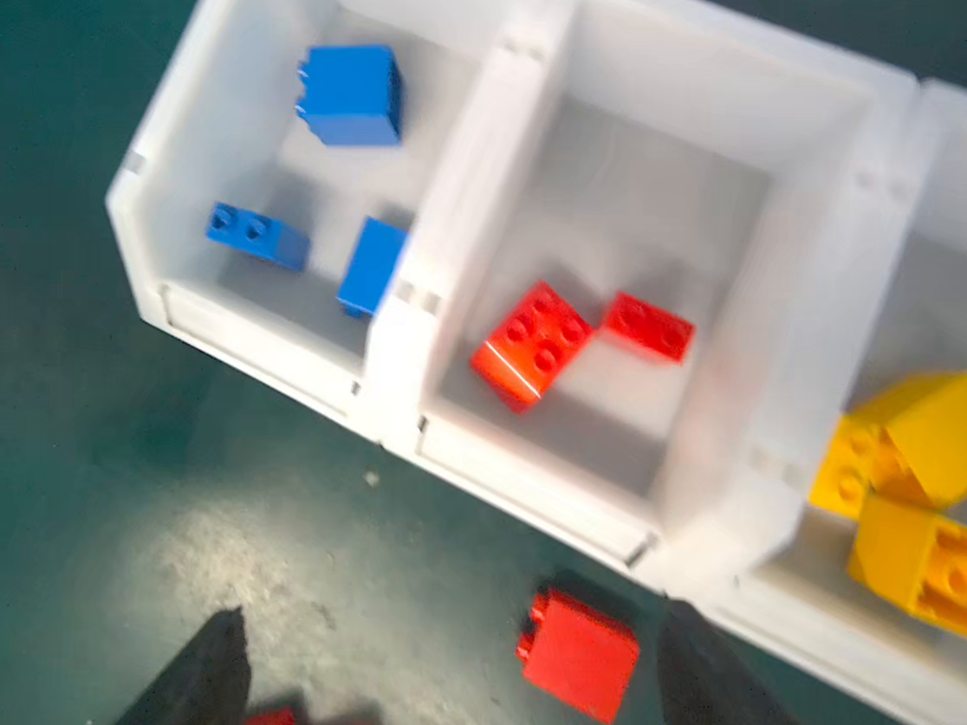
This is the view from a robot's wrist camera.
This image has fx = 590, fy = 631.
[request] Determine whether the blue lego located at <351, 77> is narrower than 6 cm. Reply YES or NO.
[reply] YES.
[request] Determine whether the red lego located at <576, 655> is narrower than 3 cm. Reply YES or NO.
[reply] NO.
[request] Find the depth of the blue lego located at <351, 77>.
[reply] Roughly 25.5 cm.
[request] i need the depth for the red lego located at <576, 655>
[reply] Roughly 23.8 cm.
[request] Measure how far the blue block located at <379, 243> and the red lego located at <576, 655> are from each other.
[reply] Roughly 18.1 cm.
